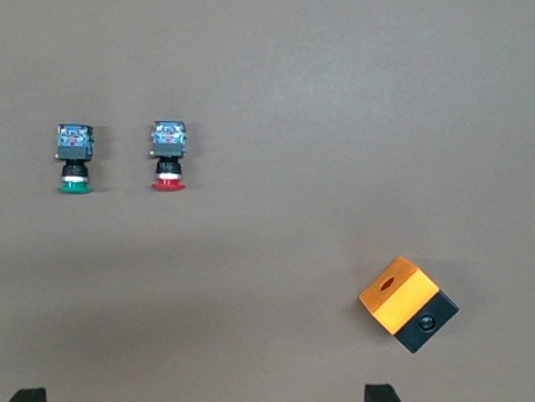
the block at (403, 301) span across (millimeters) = 90
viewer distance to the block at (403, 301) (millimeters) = 582
